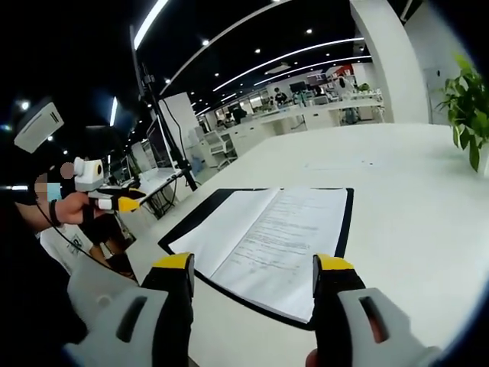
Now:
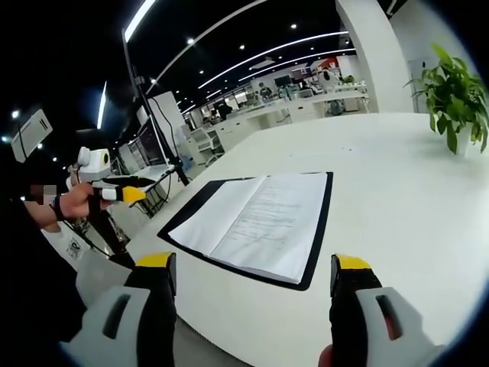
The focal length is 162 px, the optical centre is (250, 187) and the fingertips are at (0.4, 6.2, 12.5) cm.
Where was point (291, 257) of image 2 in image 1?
[303, 293]
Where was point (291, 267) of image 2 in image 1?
[302, 304]
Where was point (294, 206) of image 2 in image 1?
[309, 228]
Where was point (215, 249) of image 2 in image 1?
[215, 272]
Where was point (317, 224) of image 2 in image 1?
[335, 250]
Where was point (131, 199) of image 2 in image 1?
[126, 209]
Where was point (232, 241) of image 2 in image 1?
[236, 265]
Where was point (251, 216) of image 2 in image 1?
[260, 237]
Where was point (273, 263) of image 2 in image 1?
[281, 297]
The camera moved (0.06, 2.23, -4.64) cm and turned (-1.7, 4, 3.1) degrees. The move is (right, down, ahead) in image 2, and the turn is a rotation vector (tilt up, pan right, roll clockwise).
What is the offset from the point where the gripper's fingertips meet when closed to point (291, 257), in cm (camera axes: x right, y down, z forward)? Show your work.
Match in image 1: (303, 293)
Lens distortion: too large to triangulate
Depth ≈ 23.0 cm
Right of the camera ≈ 6.3 cm
Down from the camera ≈ 10.9 cm
From the fingertips = (right, down, depth) - fingertips = (6.3, 10.9, 23.0) - (0.4, 6.2, 12.5) = (5.9, 4.7, 10.5) cm
Is that point where the fingertips would close? no
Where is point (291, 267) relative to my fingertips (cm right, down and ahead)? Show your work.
Match in image 1: (302, 304)
Lens distortion: too large to triangulate
Depth ≈ 21.5 cm
Right of the camera ≈ 6.1 cm
Down from the camera ≈ 11.9 cm
From the fingertips = (right, down, depth) - fingertips = (6.1, 11.9, 21.5) - (0.4, 6.2, 12.5) = (5.7, 5.7, 9.0) cm
Is that point where the fingertips would close? no
